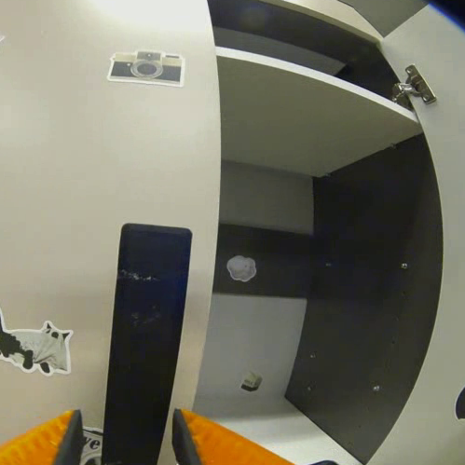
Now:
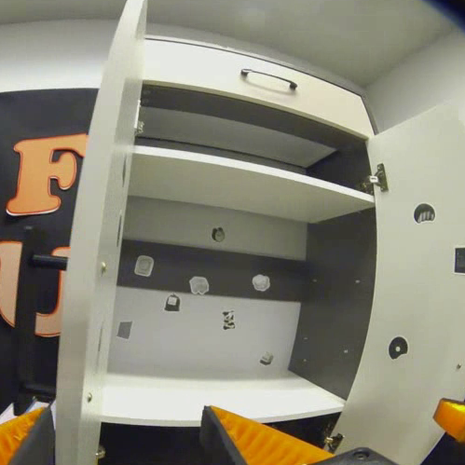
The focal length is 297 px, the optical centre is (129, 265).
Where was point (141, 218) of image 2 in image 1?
hidden
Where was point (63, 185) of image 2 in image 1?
hidden
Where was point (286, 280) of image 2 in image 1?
[282, 264]
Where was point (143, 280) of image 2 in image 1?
hidden
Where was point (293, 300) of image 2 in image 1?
[293, 296]
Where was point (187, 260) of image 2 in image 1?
hidden
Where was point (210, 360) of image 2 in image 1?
hidden
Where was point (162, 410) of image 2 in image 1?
hidden
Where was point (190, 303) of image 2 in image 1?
hidden
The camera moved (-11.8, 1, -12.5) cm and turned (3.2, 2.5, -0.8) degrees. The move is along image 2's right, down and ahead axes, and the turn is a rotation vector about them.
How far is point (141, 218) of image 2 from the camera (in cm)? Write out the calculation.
In image 1: hidden, so can't triangulate
Estimated depth ≈ 64.4 cm
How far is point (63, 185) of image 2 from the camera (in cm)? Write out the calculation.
In image 1: hidden, so can't triangulate
Estimated depth ≈ 80.8 cm
